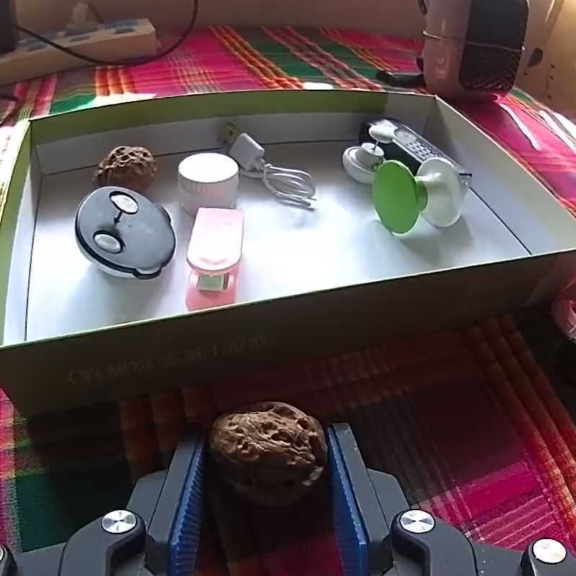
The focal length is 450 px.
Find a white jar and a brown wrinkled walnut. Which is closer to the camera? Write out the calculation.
White jar: at (207, 179), depth ≈ 18.1 cm
Brown wrinkled walnut: at (269, 462), depth ≈ 10.2 cm
Depths: 10.2 < 18.1
Closer: brown wrinkled walnut
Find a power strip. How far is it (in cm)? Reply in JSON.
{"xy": [34, 50], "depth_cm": 30.9}
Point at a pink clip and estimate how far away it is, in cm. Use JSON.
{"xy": [216, 251], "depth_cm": 14.3}
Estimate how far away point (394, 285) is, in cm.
12.8
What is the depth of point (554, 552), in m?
0.062
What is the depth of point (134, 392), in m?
0.130
